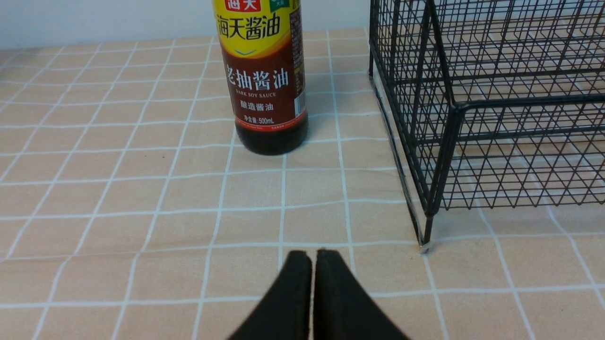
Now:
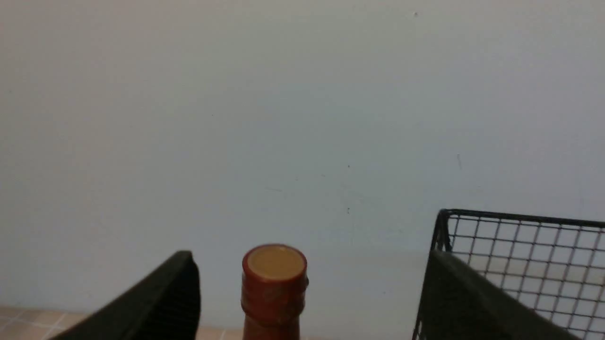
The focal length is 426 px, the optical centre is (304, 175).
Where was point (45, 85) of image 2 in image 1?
out of view
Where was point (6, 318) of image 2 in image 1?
[15, 55]
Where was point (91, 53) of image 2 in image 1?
out of view
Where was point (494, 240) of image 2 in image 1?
out of view
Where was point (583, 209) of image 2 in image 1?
out of view
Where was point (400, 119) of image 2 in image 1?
out of view
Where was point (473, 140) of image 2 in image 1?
out of view
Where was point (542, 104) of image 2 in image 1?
out of view
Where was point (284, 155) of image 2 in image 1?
out of view
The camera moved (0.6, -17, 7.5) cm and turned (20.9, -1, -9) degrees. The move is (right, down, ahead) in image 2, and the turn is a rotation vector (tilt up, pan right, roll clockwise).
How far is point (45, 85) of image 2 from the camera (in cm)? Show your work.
In image 1: out of view, so can't triangulate
Depth ~ 42.0 cm
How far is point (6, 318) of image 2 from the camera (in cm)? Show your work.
In image 1: (15, 55)
Lens distortion: small
Without the rotation = (15, 55) rotated by (-20.9, 1, 9) degrees = (49, 173)
Shift in y = 173 - 318 = -145 px
Pixels from centre = 173 - 175 = -2 px
Depth = (focal length * move down - pixels from centre * move ahead) / shift = (426 * (-17) - (-2) * 7.5) / (-145) = (-7242 - (-15)) / (-145) = -7227 / (-145) = 49.8 cm
